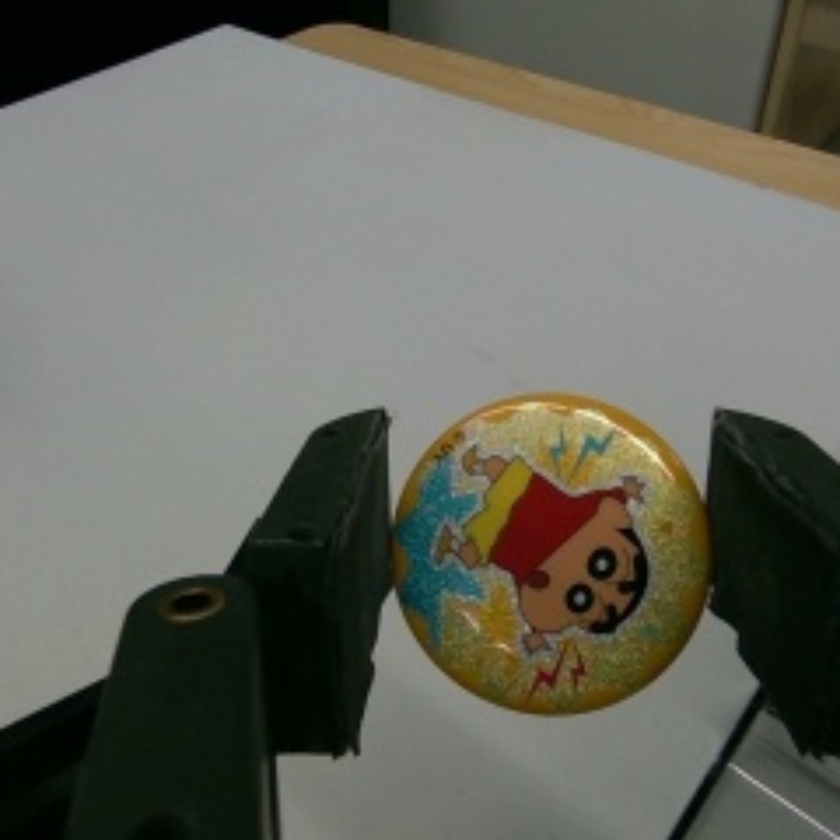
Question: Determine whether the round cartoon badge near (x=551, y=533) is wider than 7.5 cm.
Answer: no

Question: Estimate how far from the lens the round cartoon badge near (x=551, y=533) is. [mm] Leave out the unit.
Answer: 86

